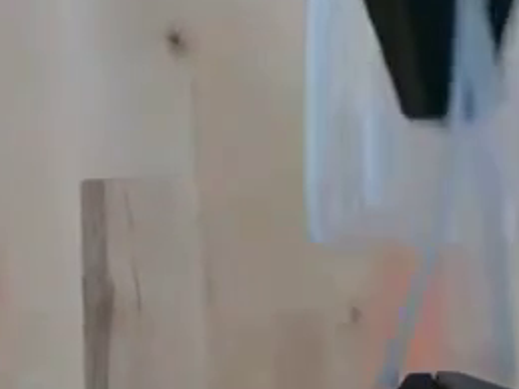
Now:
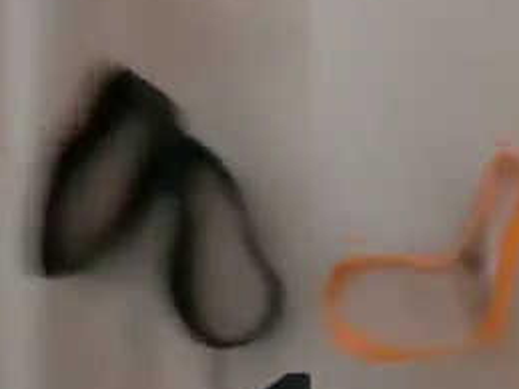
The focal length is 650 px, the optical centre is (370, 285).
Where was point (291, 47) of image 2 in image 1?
out of view
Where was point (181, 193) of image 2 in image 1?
out of view
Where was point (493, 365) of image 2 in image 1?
out of view
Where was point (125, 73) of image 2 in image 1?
out of view
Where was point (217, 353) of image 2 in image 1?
out of view
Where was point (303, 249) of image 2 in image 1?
out of view
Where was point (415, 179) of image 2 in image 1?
out of view
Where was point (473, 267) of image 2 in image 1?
out of view
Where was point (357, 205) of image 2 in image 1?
out of view
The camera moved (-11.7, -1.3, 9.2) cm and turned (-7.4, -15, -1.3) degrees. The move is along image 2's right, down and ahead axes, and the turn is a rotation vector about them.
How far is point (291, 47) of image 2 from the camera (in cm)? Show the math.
Match in image 1: out of view, so can't triangulate
Estimated depth ≈ 17.4 cm
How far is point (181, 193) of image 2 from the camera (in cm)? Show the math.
Match in image 1: out of view, so can't triangulate
Estimated depth ≈ 16.7 cm
